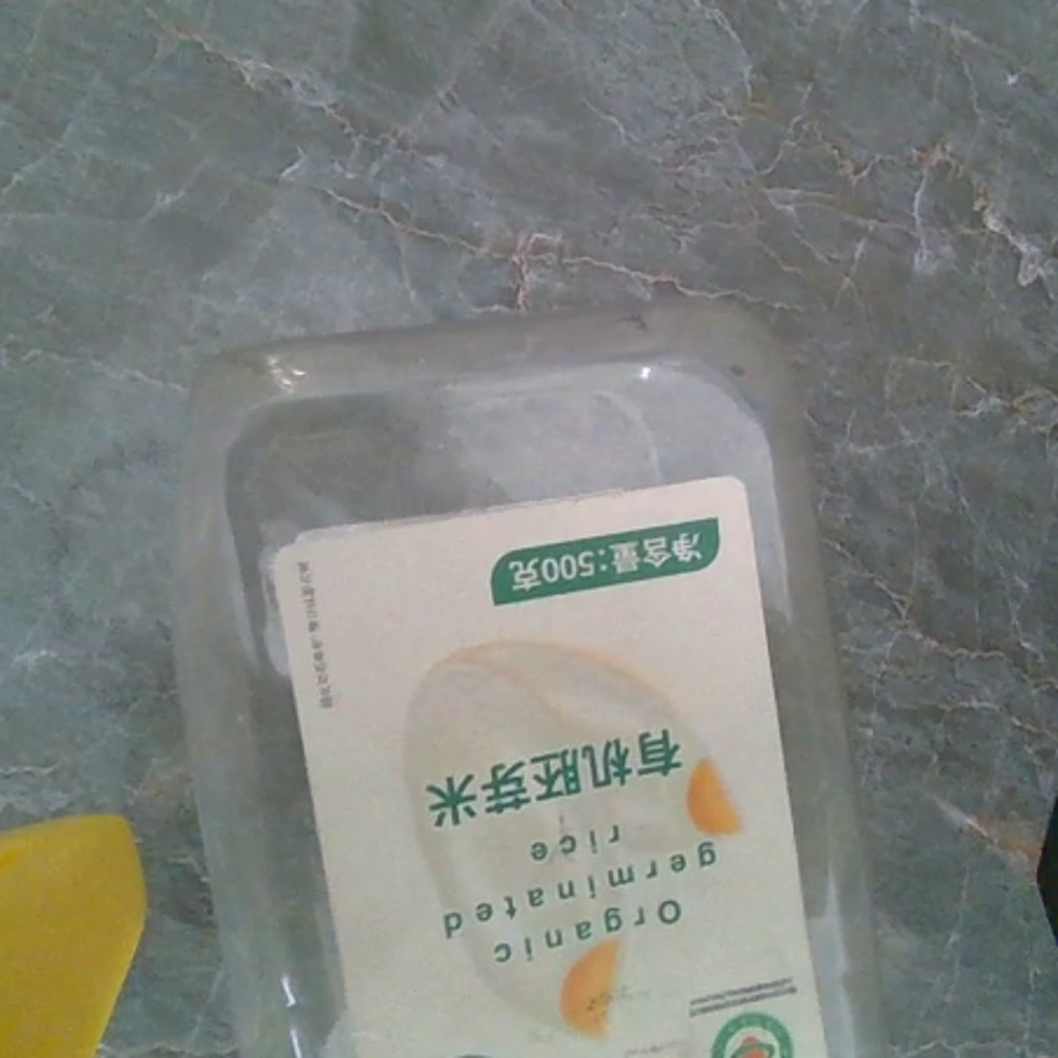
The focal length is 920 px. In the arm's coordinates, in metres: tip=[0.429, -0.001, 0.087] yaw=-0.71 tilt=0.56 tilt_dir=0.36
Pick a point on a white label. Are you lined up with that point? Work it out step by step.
White label: pixel (532, 682)
Where the gripper would land: (479, 712)
Gap right in the image ≈ 0.010 m
Gap up in the image ≈ 0.004 m
Image right, in the arm's axes = (cos(yaw), sin(yaw)) = (cos(-0.71), sin(-0.71)) = (0.758, -0.652)
Image up, in the arm's axes = (-sin(yaw), cos(yaw)) = (0.652, 0.758)
Move = gap right * image right + gap up * image up = 0.010 * (0.758, -0.652) + 0.004 * (0.652, 0.758) = (0.010, -0.003) m
Target = tip + move = (0.429, -0.001) + (0.010, -0.003) = (0.439, -0.004) m
Distance to move = sqrt(0.010^2 + (-0.003)^2) = 0.010 m
Lined up (within 0.02 m)? 0.010 < 0.02, so yes
